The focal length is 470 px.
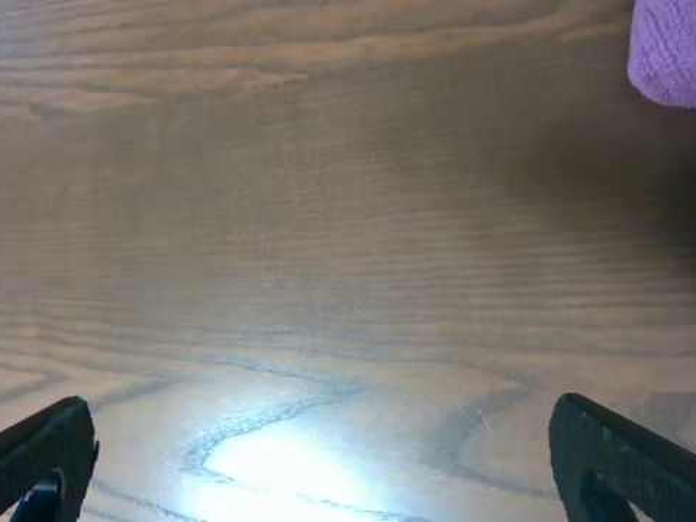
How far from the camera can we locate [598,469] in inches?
3.11

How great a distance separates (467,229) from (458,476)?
0.12m

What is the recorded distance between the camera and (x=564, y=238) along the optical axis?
9.51 inches

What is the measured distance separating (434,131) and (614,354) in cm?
14.3

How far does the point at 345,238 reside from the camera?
26.4 centimetres

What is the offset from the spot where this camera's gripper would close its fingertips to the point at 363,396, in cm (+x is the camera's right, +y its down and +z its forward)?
(1.5, 3.8, 15.7)

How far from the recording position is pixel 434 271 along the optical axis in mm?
252

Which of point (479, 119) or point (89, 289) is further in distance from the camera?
point (89, 289)

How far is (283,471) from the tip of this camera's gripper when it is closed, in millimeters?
182

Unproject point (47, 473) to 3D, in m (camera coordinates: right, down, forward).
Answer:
(-0.052, 0.037, 0.078)

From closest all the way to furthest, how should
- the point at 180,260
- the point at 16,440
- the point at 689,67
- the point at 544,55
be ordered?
the point at 16,440 → the point at 689,67 → the point at 544,55 → the point at 180,260

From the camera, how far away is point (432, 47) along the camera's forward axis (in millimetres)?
267

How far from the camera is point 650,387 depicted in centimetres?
22.7

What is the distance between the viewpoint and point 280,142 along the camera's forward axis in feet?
0.91

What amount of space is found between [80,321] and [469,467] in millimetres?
247

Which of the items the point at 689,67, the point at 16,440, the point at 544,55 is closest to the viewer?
the point at 16,440

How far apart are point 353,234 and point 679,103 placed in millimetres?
166

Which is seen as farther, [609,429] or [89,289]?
[89,289]

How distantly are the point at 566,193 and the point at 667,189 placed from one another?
1.76 inches

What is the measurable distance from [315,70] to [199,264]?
0.14 metres

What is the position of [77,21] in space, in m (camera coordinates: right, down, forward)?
(-0.195, -0.173, 0.322)

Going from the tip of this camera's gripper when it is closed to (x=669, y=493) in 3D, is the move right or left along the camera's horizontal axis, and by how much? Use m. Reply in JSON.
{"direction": "right", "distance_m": 0.050}

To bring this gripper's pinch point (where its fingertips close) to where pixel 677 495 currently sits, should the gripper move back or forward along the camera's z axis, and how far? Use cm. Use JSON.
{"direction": "back", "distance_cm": 3.0}

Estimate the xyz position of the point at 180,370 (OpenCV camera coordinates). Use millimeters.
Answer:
(-100, 65, 274)

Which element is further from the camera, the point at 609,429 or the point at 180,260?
the point at 180,260

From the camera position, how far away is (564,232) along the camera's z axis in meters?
0.24

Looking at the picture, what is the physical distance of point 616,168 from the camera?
241 millimetres
